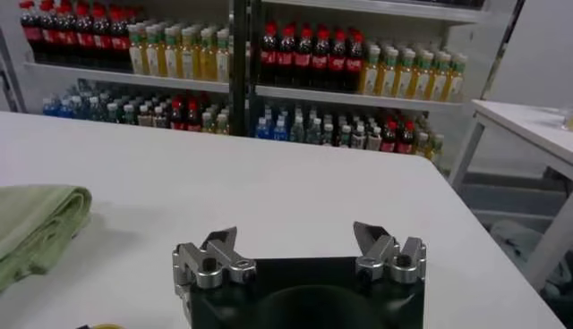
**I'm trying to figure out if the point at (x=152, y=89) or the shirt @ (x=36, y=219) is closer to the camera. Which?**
The closer one is the shirt @ (x=36, y=219).

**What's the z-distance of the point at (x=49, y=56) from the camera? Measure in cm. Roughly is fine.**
About 127 cm.

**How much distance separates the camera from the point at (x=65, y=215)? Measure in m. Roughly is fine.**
0.32 m from the camera.

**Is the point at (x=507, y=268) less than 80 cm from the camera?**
yes

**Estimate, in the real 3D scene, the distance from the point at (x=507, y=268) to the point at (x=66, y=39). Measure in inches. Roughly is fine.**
63 in

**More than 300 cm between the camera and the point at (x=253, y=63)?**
no

